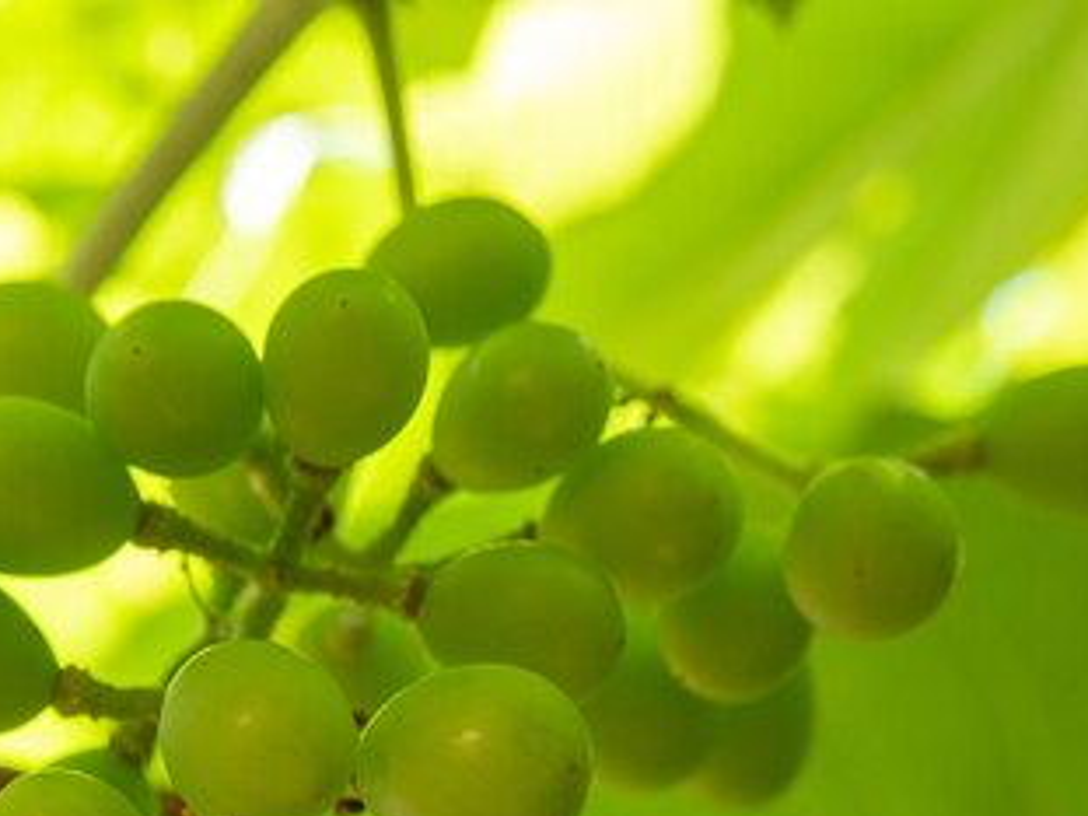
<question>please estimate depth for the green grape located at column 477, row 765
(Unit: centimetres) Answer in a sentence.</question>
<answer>The z-distance from the camera to the green grape located at column 477, row 765 is 29.0 cm.</answer>
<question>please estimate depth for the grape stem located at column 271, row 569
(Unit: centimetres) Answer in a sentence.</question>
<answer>The z-distance from the camera to the grape stem located at column 271, row 569 is 31.8 cm.</answer>
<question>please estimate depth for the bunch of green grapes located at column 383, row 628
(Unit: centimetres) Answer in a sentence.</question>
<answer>The z-distance from the camera to the bunch of green grapes located at column 383, row 628 is 33.2 cm.</answer>
